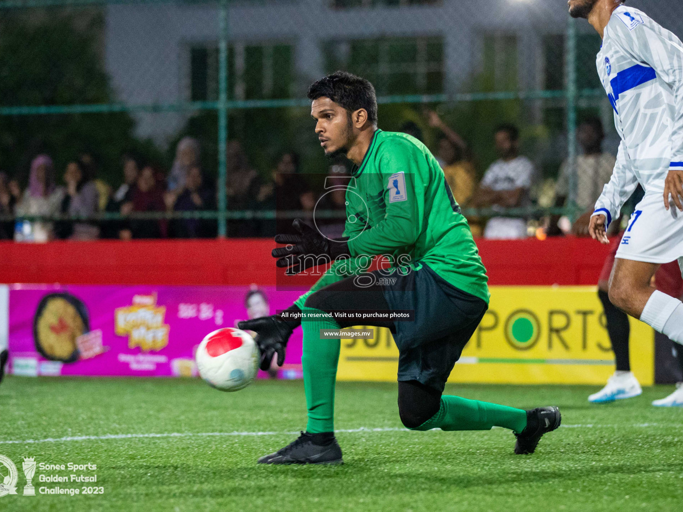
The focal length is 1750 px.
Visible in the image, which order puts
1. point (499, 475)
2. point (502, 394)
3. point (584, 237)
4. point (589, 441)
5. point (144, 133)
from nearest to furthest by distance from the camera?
point (499, 475) → point (589, 441) → point (502, 394) → point (584, 237) → point (144, 133)

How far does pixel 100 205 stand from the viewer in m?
19.5

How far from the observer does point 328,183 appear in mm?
17782

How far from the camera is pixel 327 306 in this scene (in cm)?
712

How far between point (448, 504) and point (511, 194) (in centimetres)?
1029

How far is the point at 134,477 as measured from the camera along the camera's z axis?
7.15m

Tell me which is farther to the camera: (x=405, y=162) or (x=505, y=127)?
(x=505, y=127)

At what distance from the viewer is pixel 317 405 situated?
7.38 m

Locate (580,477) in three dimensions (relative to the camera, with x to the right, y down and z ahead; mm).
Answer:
(970, 900, 7103)

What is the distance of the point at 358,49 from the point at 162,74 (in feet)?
42.8

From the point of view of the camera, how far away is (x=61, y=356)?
15.6 metres

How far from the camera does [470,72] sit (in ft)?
173

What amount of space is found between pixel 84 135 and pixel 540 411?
2670 cm

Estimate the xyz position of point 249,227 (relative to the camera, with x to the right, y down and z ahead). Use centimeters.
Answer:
(-89, -28, 1700)

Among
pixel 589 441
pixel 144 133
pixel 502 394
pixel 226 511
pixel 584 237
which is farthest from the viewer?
pixel 144 133

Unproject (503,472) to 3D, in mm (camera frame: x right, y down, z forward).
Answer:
(678, 905, 7323)

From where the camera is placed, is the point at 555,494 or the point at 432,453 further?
the point at 432,453

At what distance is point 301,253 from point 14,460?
1980 mm

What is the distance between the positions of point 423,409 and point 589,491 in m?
0.85

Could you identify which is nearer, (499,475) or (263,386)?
(499,475)

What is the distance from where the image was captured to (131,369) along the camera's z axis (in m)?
15.5

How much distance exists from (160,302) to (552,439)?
282 inches

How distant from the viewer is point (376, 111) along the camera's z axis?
25.2 feet
